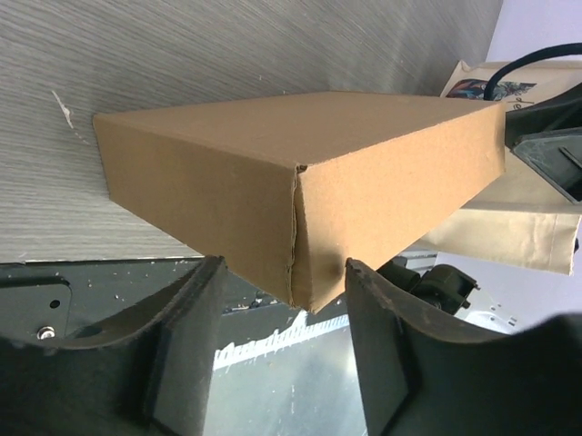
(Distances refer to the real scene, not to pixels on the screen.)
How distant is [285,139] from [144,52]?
0.16 m

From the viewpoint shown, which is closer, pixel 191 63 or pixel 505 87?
pixel 191 63

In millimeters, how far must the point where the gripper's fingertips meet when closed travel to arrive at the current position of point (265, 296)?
282

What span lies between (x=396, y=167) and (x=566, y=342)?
142 mm

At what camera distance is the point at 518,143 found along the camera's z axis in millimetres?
277

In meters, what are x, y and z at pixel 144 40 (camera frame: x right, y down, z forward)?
(-0.102, -0.124, 0.244)

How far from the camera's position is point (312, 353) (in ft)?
1.80

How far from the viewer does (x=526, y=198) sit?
0.48 metres

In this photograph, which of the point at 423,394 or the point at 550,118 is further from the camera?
the point at 550,118

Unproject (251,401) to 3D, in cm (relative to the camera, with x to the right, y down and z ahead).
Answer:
(-5.2, 23.7, 46.1)

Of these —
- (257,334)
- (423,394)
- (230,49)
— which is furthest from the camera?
(257,334)

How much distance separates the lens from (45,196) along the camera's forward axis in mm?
226

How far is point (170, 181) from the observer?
0.601ft

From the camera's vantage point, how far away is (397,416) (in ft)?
0.26

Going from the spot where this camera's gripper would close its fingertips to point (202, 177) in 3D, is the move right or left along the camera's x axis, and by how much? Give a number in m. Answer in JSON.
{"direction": "left", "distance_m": 0.037}

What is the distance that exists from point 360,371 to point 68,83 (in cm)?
23.3

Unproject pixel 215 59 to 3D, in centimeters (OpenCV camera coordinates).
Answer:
(-6.2, -13.1, 28.9)

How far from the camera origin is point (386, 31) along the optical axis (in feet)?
1.51

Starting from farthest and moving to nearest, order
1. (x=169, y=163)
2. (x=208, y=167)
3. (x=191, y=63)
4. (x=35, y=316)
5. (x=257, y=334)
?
(x=257, y=334) > (x=191, y=63) > (x=35, y=316) > (x=169, y=163) > (x=208, y=167)

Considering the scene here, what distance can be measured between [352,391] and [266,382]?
1.008 ft

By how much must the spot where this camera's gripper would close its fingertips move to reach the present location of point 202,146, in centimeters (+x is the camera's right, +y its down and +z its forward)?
(-3.5, -5.0, 0.5)

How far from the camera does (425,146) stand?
19.2cm

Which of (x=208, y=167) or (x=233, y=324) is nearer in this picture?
(x=208, y=167)

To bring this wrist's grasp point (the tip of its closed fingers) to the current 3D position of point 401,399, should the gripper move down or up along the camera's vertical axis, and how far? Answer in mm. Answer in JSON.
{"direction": "down", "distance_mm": 21}

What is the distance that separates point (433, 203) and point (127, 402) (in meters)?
0.19

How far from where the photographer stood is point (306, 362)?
21.42 inches

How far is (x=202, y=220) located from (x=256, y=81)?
0.657 feet
